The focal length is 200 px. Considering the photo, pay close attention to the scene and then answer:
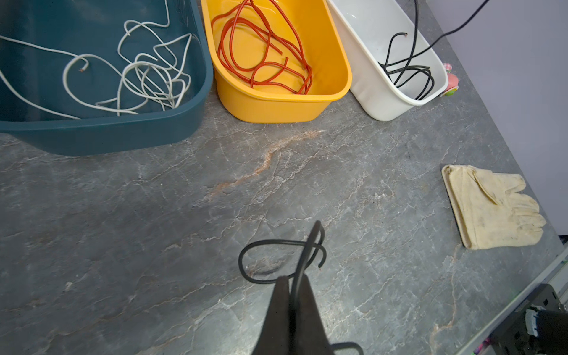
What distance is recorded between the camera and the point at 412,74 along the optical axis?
0.371 m

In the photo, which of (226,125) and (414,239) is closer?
(226,125)

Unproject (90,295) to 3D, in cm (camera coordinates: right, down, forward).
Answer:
(-15.3, 8.7, 15.4)

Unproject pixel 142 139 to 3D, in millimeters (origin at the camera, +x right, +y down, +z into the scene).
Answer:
(-125, -28, 171)

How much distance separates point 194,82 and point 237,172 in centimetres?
10.6

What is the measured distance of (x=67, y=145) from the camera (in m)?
0.149

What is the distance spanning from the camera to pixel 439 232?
304 mm

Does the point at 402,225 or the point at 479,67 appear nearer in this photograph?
the point at 402,225

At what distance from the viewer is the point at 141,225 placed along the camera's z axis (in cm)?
17.9

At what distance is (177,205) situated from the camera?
0.194 meters

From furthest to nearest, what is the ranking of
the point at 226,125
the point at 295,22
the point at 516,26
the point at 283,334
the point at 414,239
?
the point at 516,26 > the point at 295,22 > the point at 414,239 > the point at 226,125 > the point at 283,334

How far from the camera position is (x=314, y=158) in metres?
0.267

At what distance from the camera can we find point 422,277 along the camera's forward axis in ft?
0.873

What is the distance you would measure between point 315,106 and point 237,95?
0.088 meters

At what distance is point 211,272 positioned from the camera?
0.610ft

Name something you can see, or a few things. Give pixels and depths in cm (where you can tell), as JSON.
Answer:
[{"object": "black cable", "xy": [270, 243]}, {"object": "table", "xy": [154, 215], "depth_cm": 18.4}]

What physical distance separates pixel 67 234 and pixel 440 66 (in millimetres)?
520

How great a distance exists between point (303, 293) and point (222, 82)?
0.614ft
